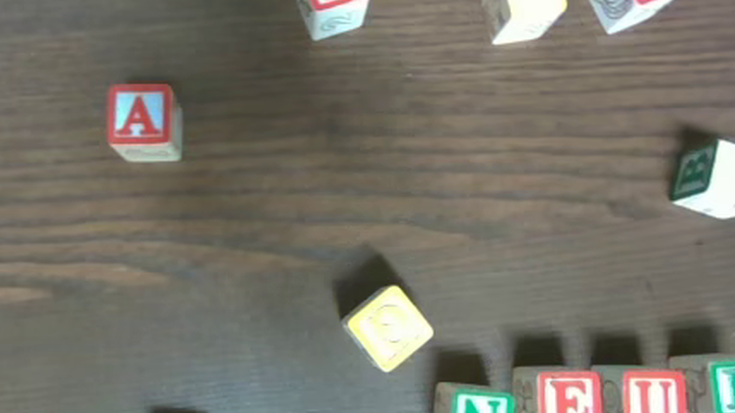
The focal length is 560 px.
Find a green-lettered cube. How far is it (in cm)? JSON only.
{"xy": [473, 408], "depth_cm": 25.9}
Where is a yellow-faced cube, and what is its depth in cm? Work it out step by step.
Location: (386, 326)
Endpoints: (366, 300), (410, 355)
Apparent size = √((410 - 366)² + (355 - 300)²) = 70 px
Real size ≈ 3.3 cm
Distance = focal length · real size / apparent size = 560 · 3.3 / 70 = 26.4 cm
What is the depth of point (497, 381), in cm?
29.1
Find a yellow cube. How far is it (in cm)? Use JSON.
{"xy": [523, 2], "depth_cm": 28.1}
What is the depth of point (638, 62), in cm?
31.4
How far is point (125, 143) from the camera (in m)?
0.263
